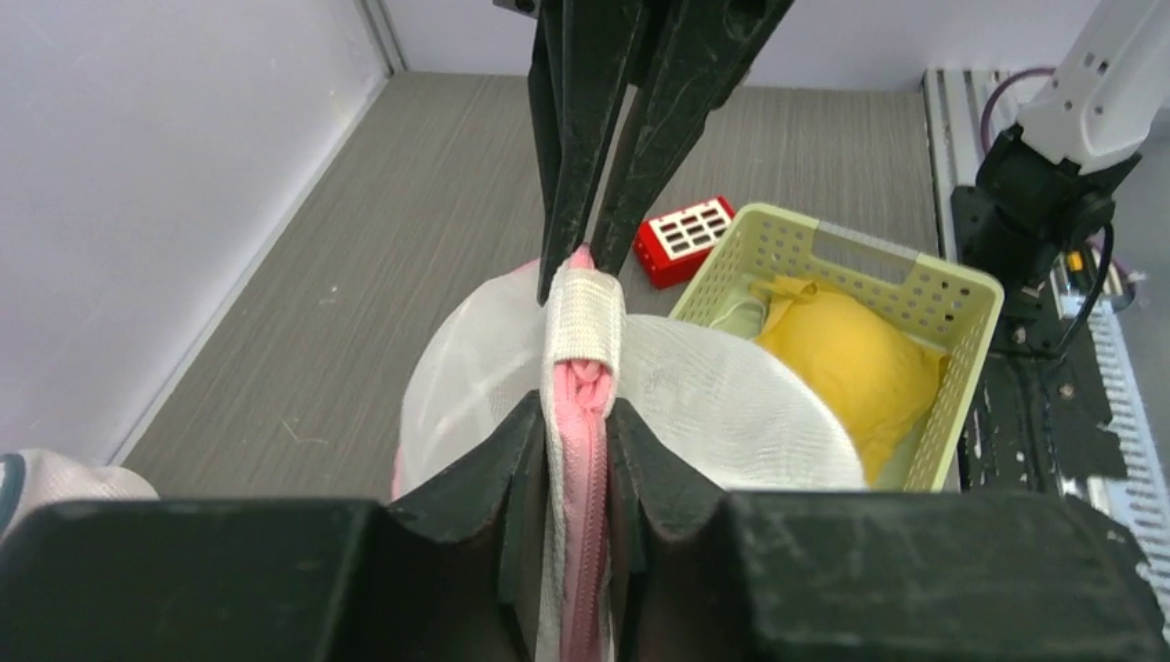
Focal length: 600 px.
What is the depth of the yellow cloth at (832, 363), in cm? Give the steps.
Physical span ≈ 13.7 cm
Edge pixels: (767, 315), (913, 424)
Span in the image = sqrt((913 - 767)^2 + (424 - 315)^2) = 182 px
Distance = focal length * physical span / span in the image = 600 * 13.7 / 182 = 45.2 cm
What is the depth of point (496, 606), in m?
0.063
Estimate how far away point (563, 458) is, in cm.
11.8
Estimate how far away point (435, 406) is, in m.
0.170
